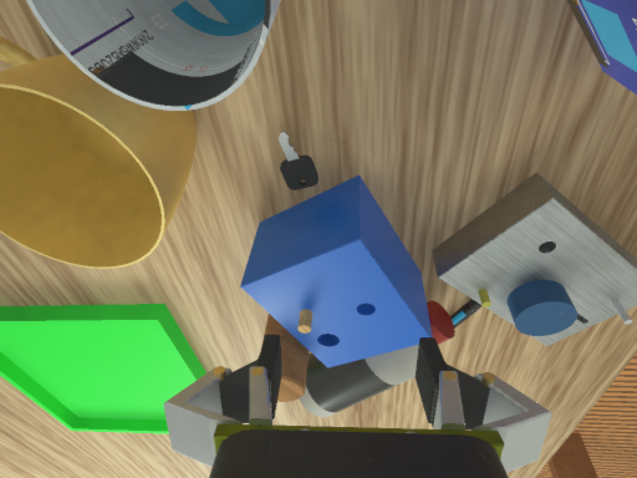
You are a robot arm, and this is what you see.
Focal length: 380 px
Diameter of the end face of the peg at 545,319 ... 1.4 in
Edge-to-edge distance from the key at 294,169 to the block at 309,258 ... 0.3 in
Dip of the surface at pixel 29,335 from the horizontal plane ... 0 degrees
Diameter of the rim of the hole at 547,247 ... 0.4 in
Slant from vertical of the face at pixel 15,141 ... 7 degrees
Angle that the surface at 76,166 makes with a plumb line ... 10 degrees
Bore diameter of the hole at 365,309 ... 0.4 in
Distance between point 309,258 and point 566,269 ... 6.5 in
